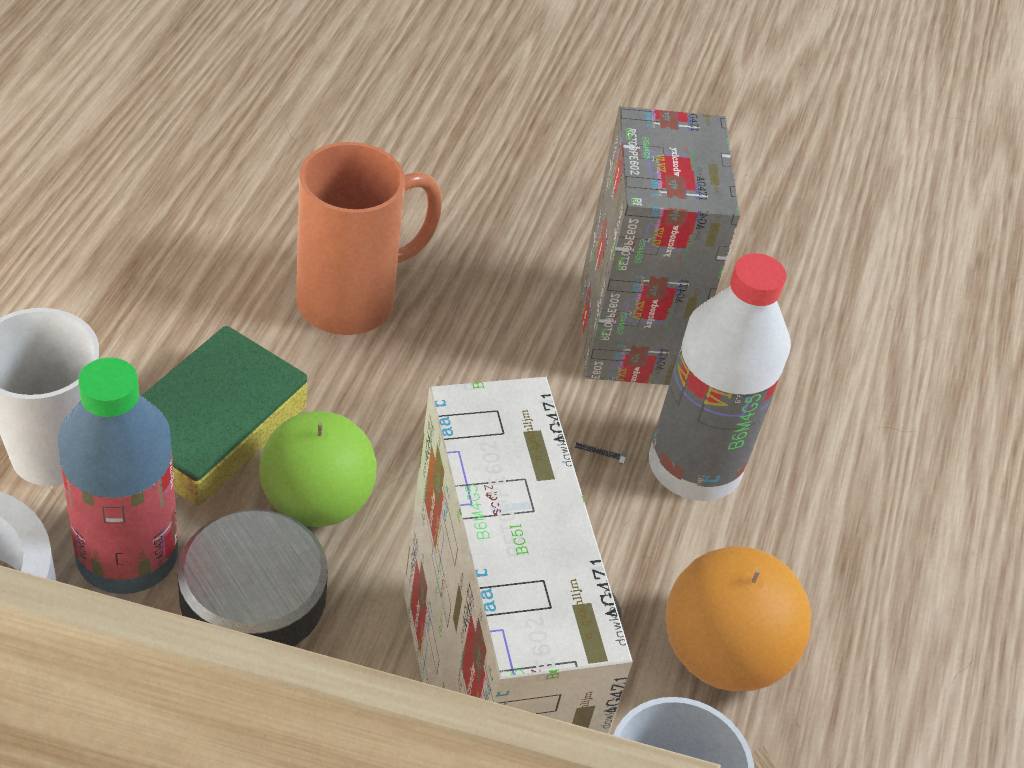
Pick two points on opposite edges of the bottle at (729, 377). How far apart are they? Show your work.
True size ≈ 6.1 cm
Edge pixels: (677, 360), (774, 392)
Size in pixels = sqrt((774 - 677)^2 + (392 - 360)^2) = 102 px
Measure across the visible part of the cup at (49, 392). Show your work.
True size ≈ 11.0 cm
Edge pixels: (49, 308), (49, 485)
Size in pixels = 485 - 308 = 177 px
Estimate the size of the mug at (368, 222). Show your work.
True size ≈ 12.7 cm
Edge pixels: (366, 331), (371, 145)
Size in pixels = sqrt((371 - 366)^2 + (331 - 145)^2) = 186 px
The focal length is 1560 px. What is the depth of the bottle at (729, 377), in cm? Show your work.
Distance from the camera = focal length * true size / size in pixels = 1560 * 6.1 / 102 = 93.3 cm
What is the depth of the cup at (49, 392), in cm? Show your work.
Distance from the camera = focal length * true size / size in pixels = 1560 * 11.0 / 177 = 96.9 cm
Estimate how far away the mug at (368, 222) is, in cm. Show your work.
Distance from the camera = focal length * true size / size in pixels = 1560 * 12.7 / 186 = 106.5 cm
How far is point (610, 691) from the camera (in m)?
0.717
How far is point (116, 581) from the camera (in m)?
0.899
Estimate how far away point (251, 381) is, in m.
0.986
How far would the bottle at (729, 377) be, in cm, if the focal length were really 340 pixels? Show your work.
Distance from the camera = focal length * true size / size in pixels = 340 * 6.1 / 102 = 20.3 cm
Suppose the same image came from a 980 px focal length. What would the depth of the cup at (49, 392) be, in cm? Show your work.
Distance from the camera = focal length * true size / size in pixels = 980 * 11.0 / 177 = 60.9 cm
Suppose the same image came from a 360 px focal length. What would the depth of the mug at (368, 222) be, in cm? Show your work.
Distance from the camera = focal length * true size / size in pixels = 360 * 12.7 / 186 = 24.6 cm
